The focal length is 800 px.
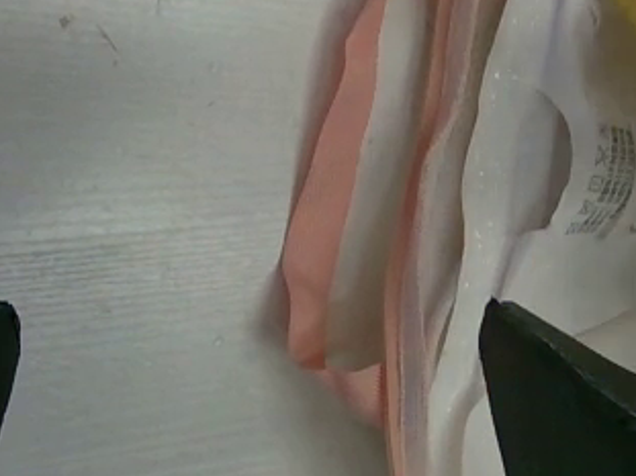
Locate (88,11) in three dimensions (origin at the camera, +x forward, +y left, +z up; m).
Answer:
(0.200, 0.059, 0.058)

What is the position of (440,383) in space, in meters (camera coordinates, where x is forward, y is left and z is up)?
(0.259, -0.039, -0.046)

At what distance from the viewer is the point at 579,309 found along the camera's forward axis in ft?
0.95

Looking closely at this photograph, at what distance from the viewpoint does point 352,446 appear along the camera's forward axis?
285 millimetres

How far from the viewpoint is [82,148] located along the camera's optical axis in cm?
20.9

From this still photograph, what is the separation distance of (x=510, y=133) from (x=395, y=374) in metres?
0.09

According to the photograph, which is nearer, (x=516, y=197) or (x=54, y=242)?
(x=54, y=242)

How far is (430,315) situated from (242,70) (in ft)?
0.32

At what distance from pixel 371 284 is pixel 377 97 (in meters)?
0.06

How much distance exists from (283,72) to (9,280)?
9.6 cm

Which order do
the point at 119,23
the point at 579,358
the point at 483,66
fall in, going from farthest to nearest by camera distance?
the point at 483,66 > the point at 119,23 > the point at 579,358

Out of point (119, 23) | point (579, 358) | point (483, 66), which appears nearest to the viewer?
point (579, 358)

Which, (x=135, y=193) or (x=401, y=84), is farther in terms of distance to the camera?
(x=401, y=84)

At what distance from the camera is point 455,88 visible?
0.25 meters

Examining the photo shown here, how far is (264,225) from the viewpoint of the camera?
0.24 meters

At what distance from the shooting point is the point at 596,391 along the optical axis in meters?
0.10

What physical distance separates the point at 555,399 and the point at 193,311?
0.14m

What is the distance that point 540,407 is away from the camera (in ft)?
0.39

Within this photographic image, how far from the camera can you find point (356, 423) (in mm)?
284

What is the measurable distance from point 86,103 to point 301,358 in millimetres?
105

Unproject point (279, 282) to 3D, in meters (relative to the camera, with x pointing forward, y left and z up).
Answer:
(0.252, 0.012, -0.014)

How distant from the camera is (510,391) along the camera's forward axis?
0.13 m

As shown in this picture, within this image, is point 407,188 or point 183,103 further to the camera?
point 407,188
